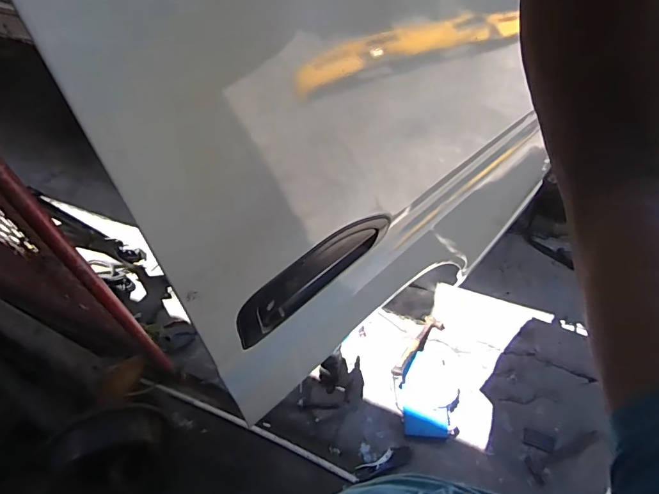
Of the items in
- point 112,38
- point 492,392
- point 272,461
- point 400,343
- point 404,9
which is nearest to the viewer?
point 112,38

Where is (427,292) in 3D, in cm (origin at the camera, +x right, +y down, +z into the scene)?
(40.4, 18.8, 173.9)

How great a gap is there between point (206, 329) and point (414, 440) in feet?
4.012

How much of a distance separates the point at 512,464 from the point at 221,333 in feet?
4.236

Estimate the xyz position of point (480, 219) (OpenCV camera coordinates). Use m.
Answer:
(0.595, -0.110, 1.672)

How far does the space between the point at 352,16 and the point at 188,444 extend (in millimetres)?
2059

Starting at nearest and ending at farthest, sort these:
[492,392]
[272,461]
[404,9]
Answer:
[272,461]
[492,392]
[404,9]

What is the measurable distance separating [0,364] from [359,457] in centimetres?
127.5

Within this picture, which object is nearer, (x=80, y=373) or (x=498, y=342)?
(x=80, y=373)

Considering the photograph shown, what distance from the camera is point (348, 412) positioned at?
1465 mm

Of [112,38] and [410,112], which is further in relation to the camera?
[410,112]

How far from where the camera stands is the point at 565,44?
23.7 centimetres

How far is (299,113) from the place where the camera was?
2022mm

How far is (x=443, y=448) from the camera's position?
133.3 centimetres

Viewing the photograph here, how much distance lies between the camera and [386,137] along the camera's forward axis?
6.328ft

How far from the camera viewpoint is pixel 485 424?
139.5 centimetres

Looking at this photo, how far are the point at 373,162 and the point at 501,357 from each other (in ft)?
3.075

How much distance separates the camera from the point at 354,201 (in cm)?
159.6

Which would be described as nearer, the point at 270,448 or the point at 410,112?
the point at 270,448

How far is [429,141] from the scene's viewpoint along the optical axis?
2.242 m

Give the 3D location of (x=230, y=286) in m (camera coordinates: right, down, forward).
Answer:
(-0.088, 0.035, 0.372)

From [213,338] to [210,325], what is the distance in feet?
0.061

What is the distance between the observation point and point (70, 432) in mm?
1145
